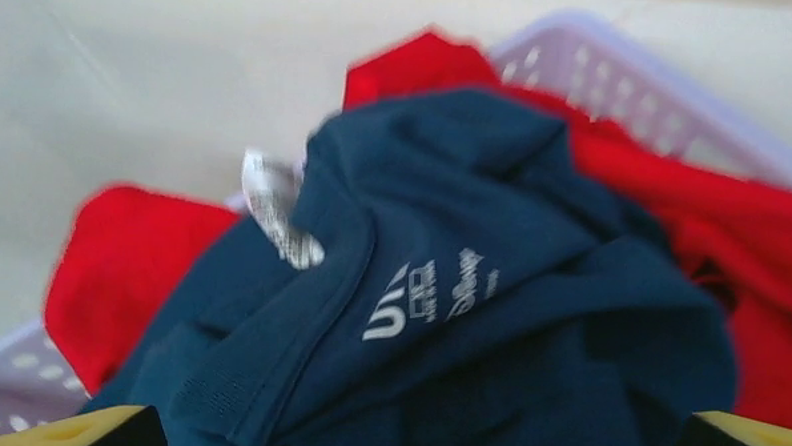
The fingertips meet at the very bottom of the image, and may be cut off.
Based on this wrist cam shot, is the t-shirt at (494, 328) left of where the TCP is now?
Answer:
No
